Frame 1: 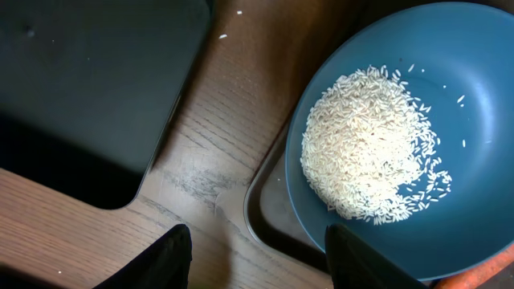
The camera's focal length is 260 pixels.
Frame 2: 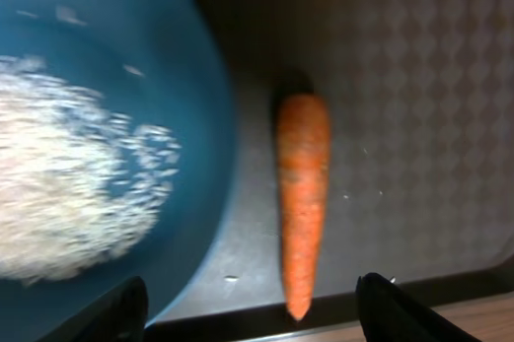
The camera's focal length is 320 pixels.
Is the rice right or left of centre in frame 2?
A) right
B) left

B)

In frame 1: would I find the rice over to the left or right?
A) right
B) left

A)

